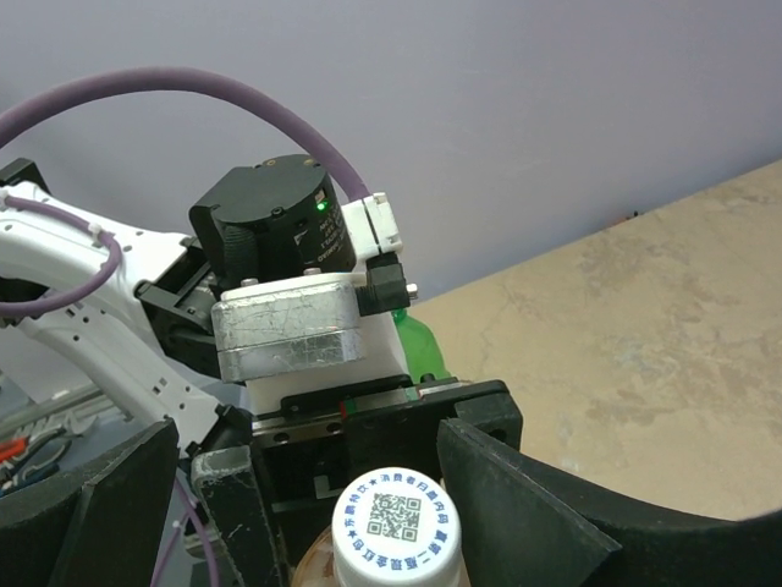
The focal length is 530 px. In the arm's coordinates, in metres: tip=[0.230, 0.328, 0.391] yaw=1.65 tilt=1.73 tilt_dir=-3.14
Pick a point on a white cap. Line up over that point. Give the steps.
White cap: at (395, 516)
Spot straight below the gripper: below the image
Gap right in the image ≈ 0.020 m
Gap up in the image ≈ -0.030 m (measured in the arm's xy plane; from this camera angle, the point appears above the landing spot)
Image right, in the arm's axes = (cos(yaw), sin(yaw)) = (cos(1.65), sin(1.65)) = (-0.079, 0.997)
Image up, in the arm's axes = (-sin(yaw), cos(yaw)) = (-0.997, -0.079)
Move = gap right × image right + gap up × image up = 0.020 × (-0.079, 0.997) + (-0.030) × (-0.997, -0.079) = (0.028, 0.022) m
Target = tip + move = (0.230, 0.328) + (0.028, 0.022) = (0.258, 0.350) m
Length of the move = √(0.028² + 0.022²) = 0.036 m
Lined up to begin with (within 0.02 m)? 0.036 ≥ 0.02, so no
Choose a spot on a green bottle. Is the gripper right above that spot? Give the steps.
Green bottle: at (419, 345)
Spot straight below the gripper: below the image
Gap right in the image ≈ 0.014 m
Gap up in the image ≈ 0.337 m
Image right, in the arm's axes = (cos(yaw), sin(yaw)) = (cos(1.65), sin(1.65)) = (-0.079, 0.997)
Image up, in the arm's axes = (-sin(yaw), cos(yaw)) = (-0.997, -0.079)
Move = gap right × image right + gap up × image up = 0.014 × (-0.079, 0.997) + 0.337 × (-0.997, -0.079) = (-0.337, -0.013) m
Target = tip + move = (0.230, 0.328) + (-0.337, -0.013) = (-0.107, 0.315) m
Length of the move = √((-0.337)² + (-0.013)²) = 0.337 m
Lined up (within 0.02 m)? 0.337 ≥ 0.02, so no
